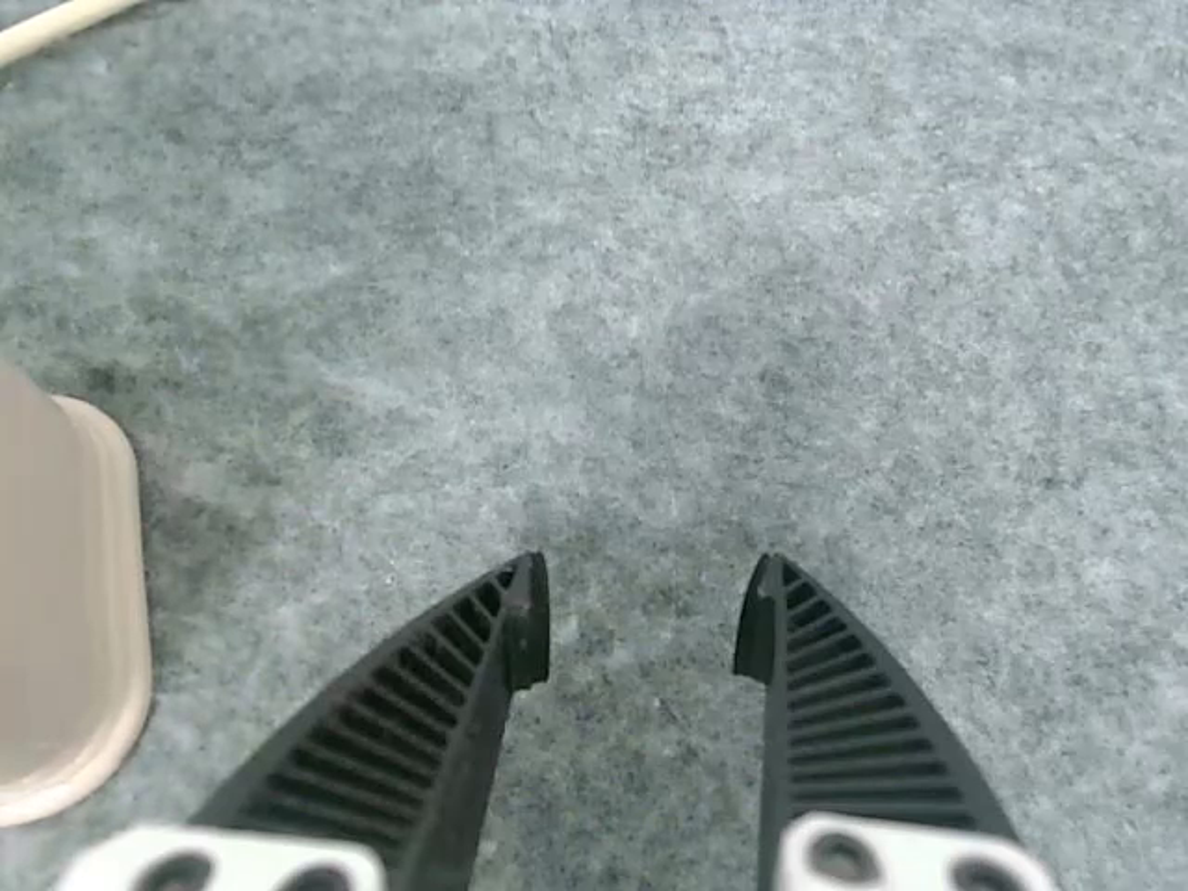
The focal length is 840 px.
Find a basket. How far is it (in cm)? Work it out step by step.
Pixel: (75, 594)
Edges: (76, 400), (76, 802)
Size in the image = 802 - 400 = 402 px
True size ≈ 6.8 cm
Distance from the camera = focal length × true size / size in the image = 840 × 6.8 / 402 = 14.2 cm
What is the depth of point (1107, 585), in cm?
16.8
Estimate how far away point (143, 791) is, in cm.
13.5
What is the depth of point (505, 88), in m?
0.20
